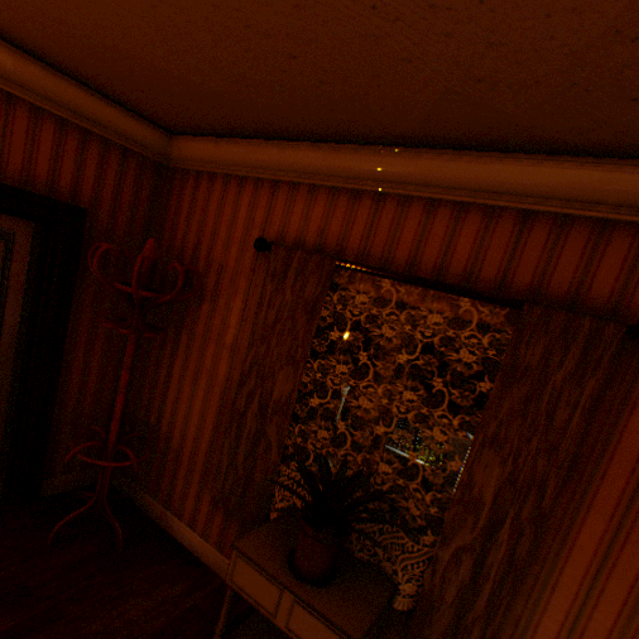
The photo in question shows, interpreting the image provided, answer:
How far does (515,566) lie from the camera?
1940 millimetres

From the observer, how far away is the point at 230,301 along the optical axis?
3.06 meters

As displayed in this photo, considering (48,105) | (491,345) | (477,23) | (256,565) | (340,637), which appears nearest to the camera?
(477,23)

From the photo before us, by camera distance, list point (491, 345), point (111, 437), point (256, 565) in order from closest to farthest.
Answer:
point (256, 565) → point (491, 345) → point (111, 437)

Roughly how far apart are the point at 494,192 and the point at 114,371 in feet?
10.6

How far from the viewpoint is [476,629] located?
6.51ft

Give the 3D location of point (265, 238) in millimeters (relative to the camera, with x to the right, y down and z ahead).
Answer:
(-399, -571, 2937)

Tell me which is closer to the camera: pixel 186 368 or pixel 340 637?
pixel 340 637

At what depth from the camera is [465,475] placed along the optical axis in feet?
6.78

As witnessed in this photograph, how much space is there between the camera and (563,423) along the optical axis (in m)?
1.90

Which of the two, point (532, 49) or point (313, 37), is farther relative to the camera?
point (313, 37)

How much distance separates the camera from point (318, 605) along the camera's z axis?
6.10 ft

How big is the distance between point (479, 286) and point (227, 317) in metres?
1.77

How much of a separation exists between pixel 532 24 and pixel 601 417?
63.0 inches

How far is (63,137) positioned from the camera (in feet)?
8.98

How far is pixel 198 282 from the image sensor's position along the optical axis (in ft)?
9.81

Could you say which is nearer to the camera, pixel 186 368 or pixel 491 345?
pixel 491 345

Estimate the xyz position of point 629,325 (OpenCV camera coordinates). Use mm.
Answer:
(1305, 36, 1829)

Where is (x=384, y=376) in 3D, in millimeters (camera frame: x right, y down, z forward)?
(389, 365, 2507)

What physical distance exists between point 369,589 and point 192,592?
1436 millimetres

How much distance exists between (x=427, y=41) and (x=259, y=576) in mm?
2445

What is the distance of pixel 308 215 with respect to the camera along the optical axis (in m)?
2.77

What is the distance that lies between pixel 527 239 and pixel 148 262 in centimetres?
238
